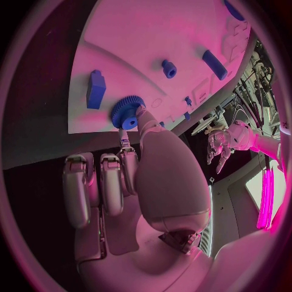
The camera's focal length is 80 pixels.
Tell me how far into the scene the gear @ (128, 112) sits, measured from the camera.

About 111 mm.

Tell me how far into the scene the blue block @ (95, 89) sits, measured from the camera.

About 52 mm.

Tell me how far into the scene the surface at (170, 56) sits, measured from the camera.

About 65 mm.

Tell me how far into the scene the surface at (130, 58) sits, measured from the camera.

About 55 mm.

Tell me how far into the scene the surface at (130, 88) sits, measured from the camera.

About 98 mm.

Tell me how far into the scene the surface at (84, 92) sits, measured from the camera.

About 69 mm.

